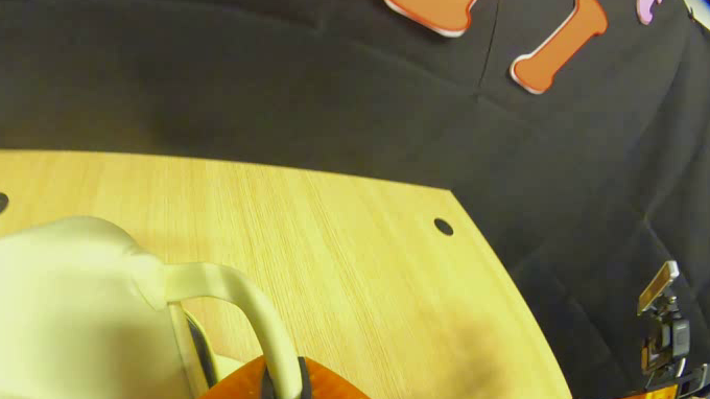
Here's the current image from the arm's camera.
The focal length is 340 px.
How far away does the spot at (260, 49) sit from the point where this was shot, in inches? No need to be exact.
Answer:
The spot at (260, 49) is at a depth of 13in.
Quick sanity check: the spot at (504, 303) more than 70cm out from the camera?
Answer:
no
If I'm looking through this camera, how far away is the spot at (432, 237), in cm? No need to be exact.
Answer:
The spot at (432, 237) sits 48cm from the camera.
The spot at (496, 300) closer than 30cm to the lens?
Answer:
no
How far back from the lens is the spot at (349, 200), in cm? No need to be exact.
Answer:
Relative to the camera, the spot at (349, 200) sits at a depth of 45cm.
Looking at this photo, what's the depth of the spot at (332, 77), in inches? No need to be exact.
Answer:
The spot at (332, 77) is at a depth of 15in.
